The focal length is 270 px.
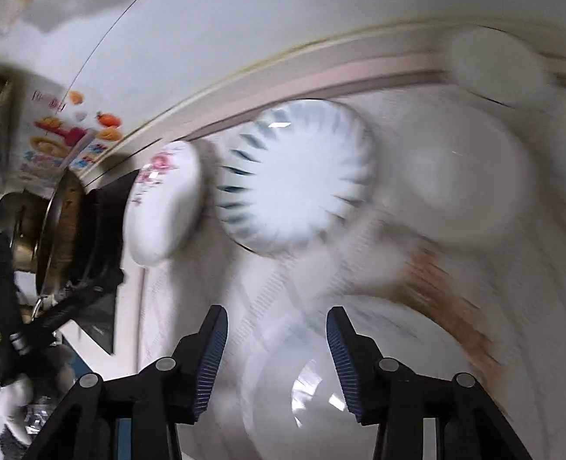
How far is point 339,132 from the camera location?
290 mm

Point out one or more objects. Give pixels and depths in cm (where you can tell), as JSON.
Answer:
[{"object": "white plate", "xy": [322, 406], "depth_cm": 21.6}, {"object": "pink-flowered bowl", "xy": [164, 204], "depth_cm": 43.3}, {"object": "plain white bowl", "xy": [465, 174], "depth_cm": 20.9}, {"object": "metal pot", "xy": [55, 226]}, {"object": "blue-striped bowl", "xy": [295, 178], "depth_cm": 30.7}]

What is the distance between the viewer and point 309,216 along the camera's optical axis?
28.6 cm

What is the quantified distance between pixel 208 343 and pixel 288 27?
0.340 metres

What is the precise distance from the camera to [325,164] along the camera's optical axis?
0.291 m

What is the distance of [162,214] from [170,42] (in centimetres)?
28.2

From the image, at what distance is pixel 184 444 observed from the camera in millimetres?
295

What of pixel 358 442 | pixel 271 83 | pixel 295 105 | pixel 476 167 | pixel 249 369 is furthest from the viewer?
pixel 271 83

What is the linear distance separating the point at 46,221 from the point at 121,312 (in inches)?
15.43

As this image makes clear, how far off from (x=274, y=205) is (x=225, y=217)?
2.36 inches

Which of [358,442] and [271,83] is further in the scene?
[271,83]

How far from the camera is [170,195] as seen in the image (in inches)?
16.91

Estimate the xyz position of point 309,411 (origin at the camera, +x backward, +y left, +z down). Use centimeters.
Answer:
(-22.0, -2.7, 17.8)

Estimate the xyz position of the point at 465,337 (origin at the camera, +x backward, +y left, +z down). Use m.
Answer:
(-0.178, -0.158, 0.089)

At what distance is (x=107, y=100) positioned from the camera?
1.253ft

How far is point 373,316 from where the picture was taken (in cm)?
19.3

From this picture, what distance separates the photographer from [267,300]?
287mm

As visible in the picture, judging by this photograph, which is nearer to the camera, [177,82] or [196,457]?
[196,457]
